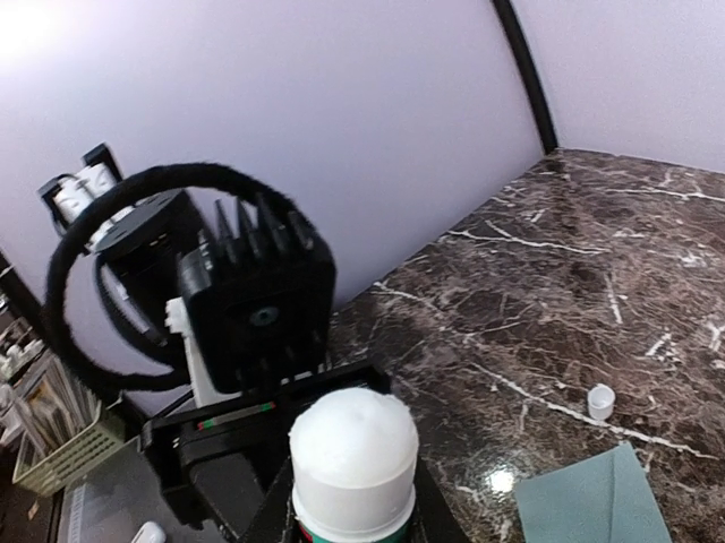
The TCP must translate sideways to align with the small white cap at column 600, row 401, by 21.6 cm right.
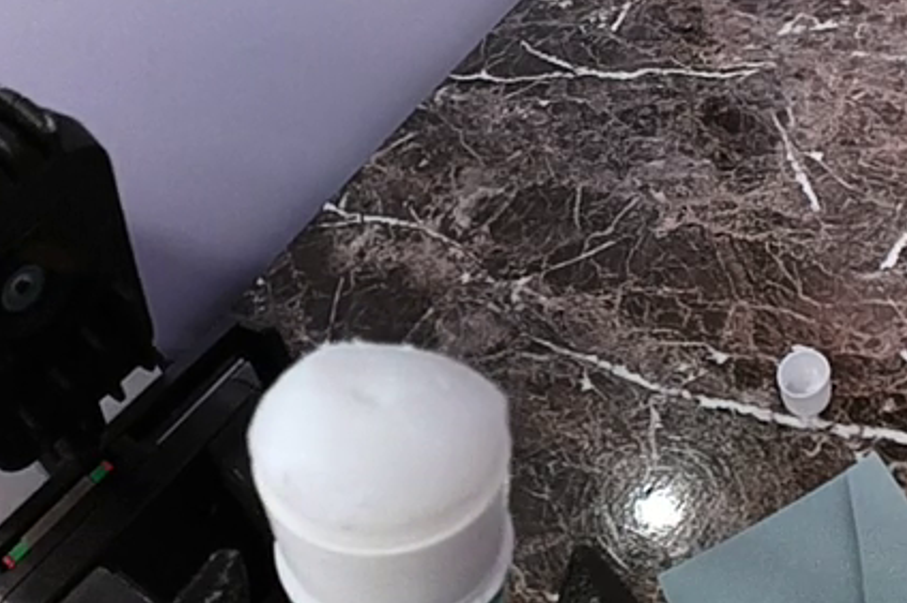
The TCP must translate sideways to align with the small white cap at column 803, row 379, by 17.4 cm right.
